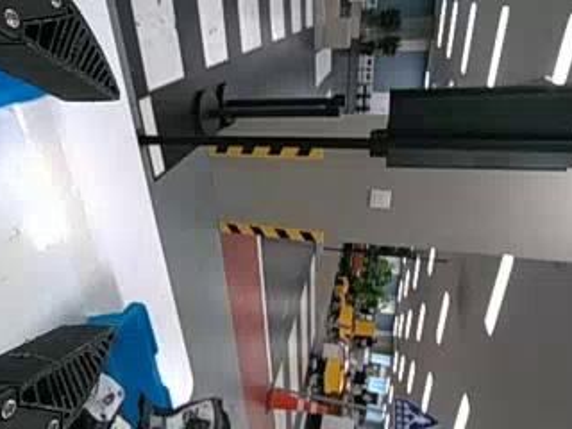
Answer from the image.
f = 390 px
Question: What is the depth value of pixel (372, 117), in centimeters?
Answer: About 293.8 cm from the camera.

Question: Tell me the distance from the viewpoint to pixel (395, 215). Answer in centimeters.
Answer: That's 255.5 cm.

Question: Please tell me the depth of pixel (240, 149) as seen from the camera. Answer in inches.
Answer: Maybe 102.0 in.

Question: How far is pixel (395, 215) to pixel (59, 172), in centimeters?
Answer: I'd say 230.5 cm.

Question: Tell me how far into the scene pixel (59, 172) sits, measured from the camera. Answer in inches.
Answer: The depth is 18.8 in.

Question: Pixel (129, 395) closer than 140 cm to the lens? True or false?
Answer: true

